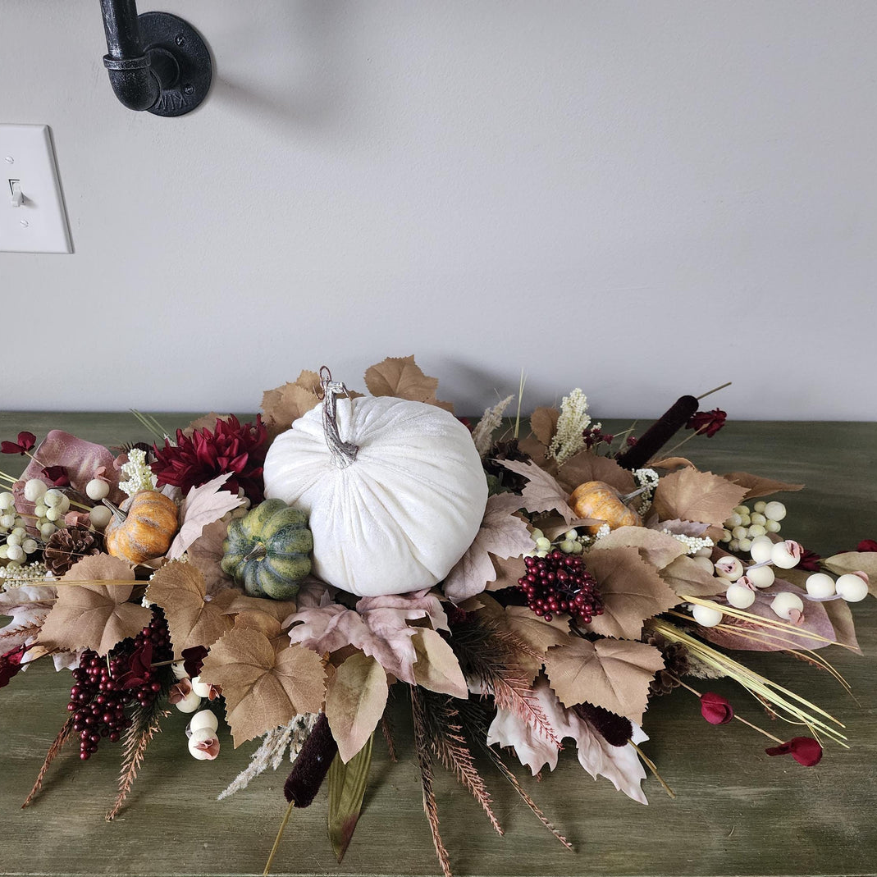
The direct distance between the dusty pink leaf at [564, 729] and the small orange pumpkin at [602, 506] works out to 160 millimetres.
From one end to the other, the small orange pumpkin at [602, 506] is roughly 59 millimetres.
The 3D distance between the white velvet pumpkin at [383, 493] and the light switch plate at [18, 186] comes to 454 millimetres.
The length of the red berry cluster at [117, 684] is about 109 millimetres.
